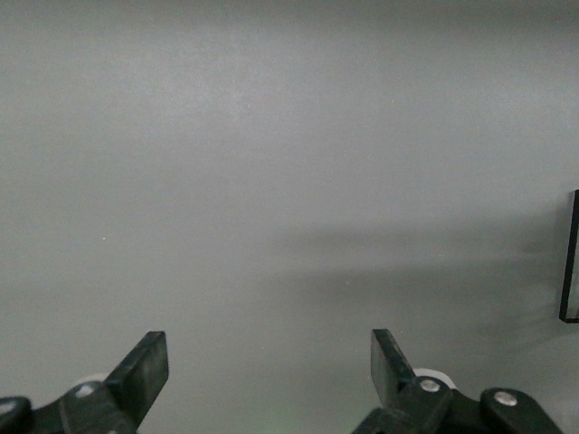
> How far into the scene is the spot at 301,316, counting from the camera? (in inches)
23.2 inches
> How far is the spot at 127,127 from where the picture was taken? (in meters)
0.524 meters
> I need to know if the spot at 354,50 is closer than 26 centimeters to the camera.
no
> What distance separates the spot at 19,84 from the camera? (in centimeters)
51.1 centimeters
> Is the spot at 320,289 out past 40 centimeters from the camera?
yes
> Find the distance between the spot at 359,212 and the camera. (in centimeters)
55.4 centimeters
